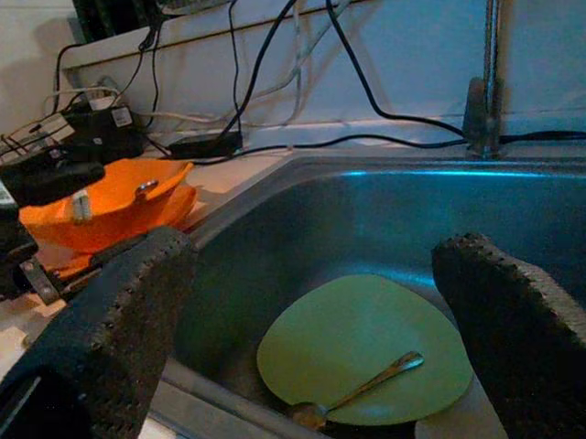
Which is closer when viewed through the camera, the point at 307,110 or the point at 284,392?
the point at 284,392

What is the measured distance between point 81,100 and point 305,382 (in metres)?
0.763

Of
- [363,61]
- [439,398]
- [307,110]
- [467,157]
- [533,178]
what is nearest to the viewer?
[439,398]

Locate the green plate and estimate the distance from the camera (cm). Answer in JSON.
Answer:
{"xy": [362, 347], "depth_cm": 41.5}

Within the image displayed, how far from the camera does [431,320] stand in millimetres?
434

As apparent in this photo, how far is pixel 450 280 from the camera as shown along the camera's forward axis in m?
0.093

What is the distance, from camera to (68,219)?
0.344 metres

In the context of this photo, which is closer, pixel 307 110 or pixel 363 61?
pixel 363 61

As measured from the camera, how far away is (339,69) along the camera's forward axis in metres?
0.533

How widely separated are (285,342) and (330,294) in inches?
3.79

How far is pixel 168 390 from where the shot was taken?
0.209 metres

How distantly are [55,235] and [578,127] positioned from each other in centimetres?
59.0

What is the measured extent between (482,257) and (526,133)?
0.464 meters

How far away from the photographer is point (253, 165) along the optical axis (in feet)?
1.933

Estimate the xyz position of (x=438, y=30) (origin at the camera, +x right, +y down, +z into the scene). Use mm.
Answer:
(176, -226, 447)

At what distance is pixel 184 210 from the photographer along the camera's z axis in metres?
0.415

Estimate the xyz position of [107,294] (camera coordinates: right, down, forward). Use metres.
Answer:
(-0.033, 0.014, 0.065)

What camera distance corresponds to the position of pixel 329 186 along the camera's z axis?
1.636ft
